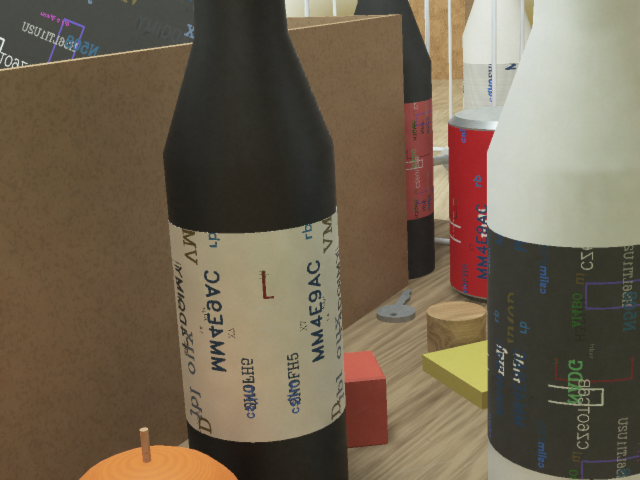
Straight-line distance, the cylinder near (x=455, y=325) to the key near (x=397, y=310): 77 mm.
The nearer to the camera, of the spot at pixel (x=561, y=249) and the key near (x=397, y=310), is the spot at pixel (x=561, y=249).
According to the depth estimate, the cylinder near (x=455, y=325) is 510 mm from the camera.
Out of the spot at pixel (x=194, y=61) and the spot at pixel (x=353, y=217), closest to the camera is the spot at pixel (x=194, y=61).
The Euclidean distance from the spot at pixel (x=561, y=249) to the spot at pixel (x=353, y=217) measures 275 mm.
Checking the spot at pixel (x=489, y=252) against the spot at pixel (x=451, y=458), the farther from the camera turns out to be the spot at pixel (x=451, y=458).
